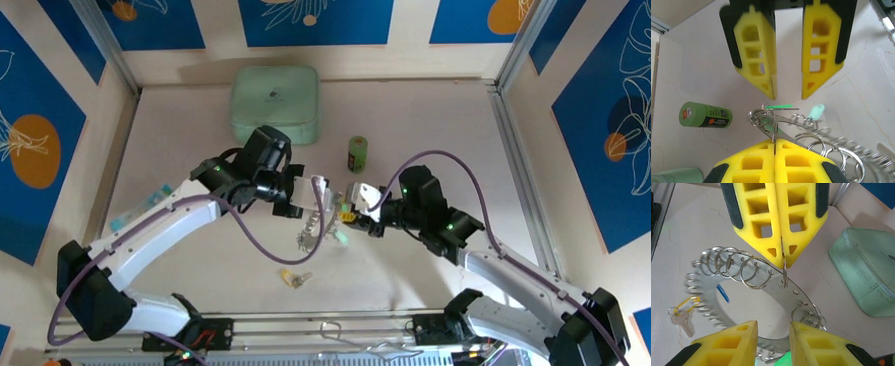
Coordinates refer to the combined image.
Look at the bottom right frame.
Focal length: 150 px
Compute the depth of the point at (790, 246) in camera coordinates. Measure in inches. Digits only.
3.5
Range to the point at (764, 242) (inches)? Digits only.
3.3
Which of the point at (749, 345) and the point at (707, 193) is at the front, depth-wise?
point at (749, 345)
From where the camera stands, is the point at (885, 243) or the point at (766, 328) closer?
point at (766, 328)
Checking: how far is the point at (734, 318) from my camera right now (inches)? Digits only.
11.3
